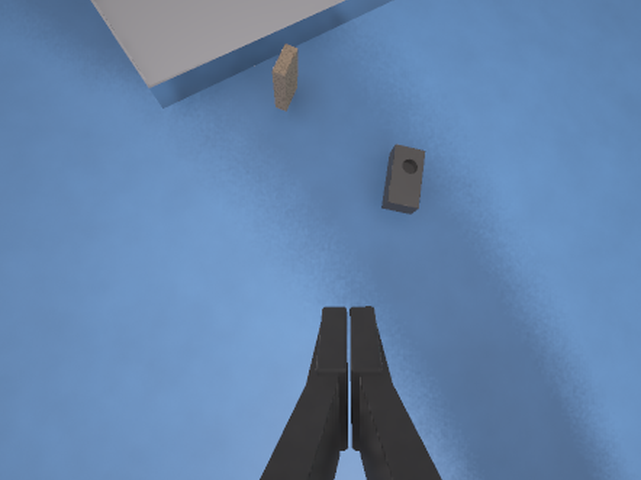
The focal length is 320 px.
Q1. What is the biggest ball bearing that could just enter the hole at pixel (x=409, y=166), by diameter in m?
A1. 0.015

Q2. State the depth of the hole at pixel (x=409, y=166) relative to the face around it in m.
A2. 0.008

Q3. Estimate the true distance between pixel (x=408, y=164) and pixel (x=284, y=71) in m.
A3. 0.142

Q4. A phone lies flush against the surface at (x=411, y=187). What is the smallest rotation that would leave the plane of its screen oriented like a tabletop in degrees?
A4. 0

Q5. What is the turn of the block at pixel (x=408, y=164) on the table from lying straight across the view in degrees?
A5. 79

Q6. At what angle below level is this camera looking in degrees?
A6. 79

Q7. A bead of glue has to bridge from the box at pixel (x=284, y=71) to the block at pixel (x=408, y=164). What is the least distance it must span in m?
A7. 0.114

